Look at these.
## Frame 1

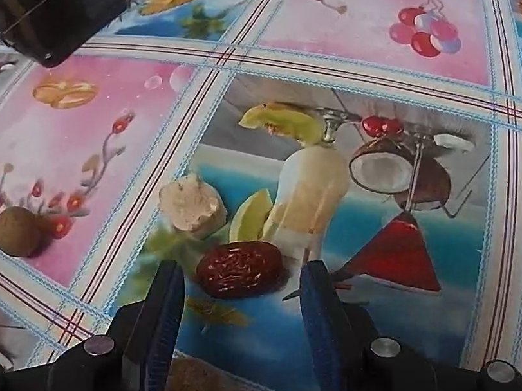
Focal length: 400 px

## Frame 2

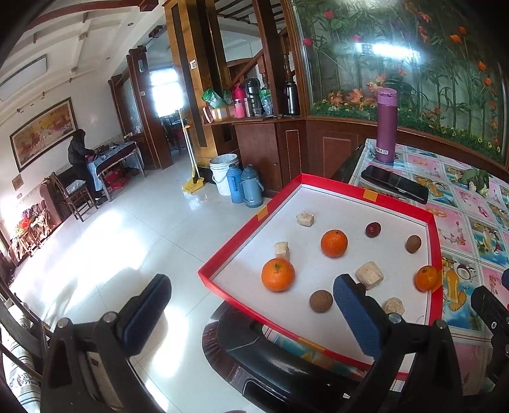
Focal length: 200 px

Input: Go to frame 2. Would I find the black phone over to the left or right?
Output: right
